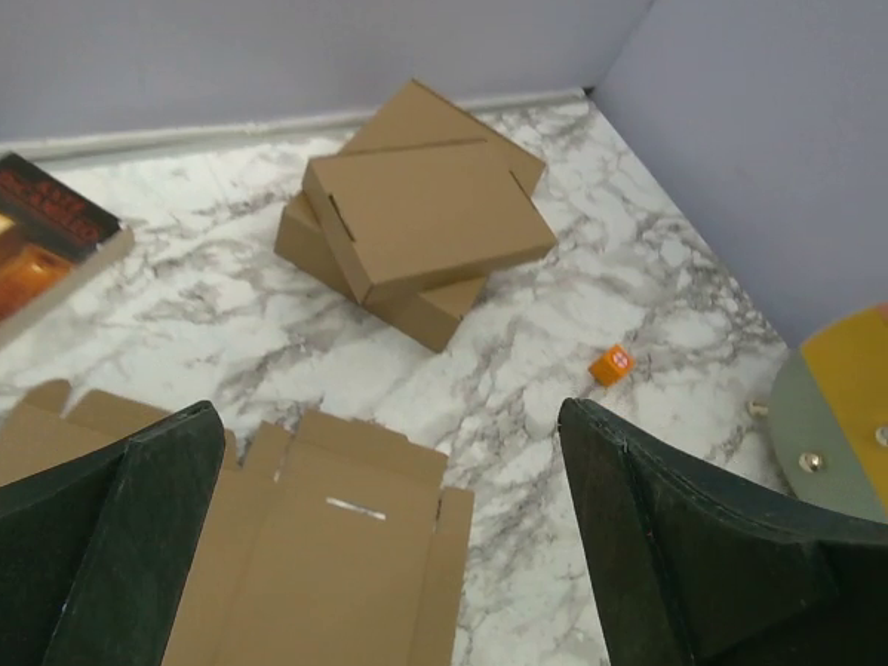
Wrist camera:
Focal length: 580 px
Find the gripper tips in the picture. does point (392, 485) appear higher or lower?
lower
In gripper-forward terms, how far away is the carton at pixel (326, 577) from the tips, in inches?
2.2 inches
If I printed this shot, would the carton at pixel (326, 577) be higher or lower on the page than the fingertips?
lower
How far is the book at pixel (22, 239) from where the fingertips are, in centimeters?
43.7 centimeters
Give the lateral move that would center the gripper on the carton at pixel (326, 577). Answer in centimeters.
left by 6.0 centimeters
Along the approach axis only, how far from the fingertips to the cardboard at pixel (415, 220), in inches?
12.4 inches
